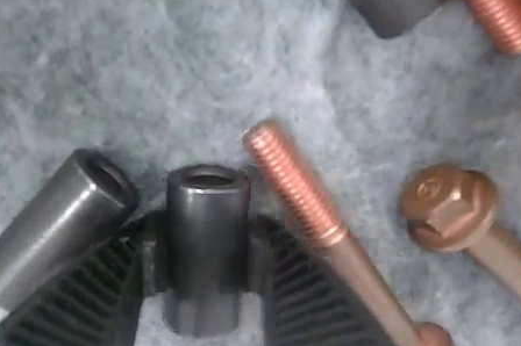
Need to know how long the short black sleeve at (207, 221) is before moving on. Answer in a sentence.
From one end to the other, the short black sleeve at (207, 221) is roughly 3.8 cm.
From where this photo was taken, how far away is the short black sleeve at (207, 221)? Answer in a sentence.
The short black sleeve at (207, 221) lies at roughly 10.8 cm from the camera.
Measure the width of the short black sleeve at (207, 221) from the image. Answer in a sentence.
The short black sleeve at (207, 221) is roughly 1.9 cm across.
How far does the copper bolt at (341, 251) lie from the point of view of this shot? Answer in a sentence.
The depth of the copper bolt at (341, 251) is 12.1 cm.
